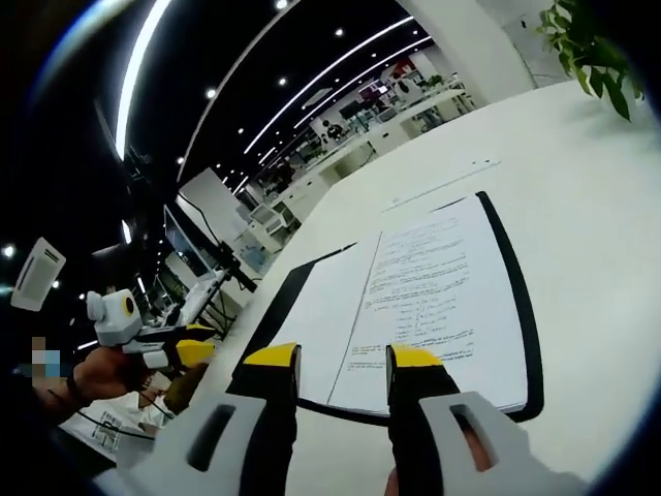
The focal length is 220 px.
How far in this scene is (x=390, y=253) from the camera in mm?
325

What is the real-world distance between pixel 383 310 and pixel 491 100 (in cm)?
273.8

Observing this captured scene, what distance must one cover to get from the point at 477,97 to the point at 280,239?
3.581 m

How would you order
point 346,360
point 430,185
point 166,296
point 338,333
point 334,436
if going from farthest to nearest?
point 166,296
point 430,185
point 338,333
point 346,360
point 334,436

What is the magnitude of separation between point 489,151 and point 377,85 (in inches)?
196.47

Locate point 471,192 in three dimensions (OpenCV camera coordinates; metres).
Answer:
(0.225, -0.102, 0.311)

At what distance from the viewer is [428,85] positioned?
3.803 meters

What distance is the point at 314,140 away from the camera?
5.074 metres

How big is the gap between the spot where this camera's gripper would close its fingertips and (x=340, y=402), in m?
0.104

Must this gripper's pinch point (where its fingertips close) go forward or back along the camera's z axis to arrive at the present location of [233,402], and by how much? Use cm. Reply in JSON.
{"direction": "back", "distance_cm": 7.4}

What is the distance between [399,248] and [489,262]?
14.6cm

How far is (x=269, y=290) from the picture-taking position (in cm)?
58.2

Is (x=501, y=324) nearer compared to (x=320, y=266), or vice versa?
(x=501, y=324)

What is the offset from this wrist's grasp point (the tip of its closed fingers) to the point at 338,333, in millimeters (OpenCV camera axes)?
(-5, 42, 145)

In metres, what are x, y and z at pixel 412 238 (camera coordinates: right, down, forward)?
(0.112, -0.022, 0.316)

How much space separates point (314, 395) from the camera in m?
0.208

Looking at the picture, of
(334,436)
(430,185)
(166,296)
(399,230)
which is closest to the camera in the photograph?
(334,436)

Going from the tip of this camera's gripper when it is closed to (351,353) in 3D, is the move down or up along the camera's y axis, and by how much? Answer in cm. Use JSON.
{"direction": "down", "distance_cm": 5.2}

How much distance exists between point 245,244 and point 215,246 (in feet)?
12.262

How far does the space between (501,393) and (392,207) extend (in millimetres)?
422

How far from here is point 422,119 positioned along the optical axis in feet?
11.898

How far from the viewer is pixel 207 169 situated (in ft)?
13.706

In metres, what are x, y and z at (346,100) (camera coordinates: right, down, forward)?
(0.212, -4.142, 4.900)

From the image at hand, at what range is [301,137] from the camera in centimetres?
504.3

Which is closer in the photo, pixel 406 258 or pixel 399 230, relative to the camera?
pixel 406 258

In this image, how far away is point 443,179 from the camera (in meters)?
0.408

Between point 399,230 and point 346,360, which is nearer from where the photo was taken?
point 346,360
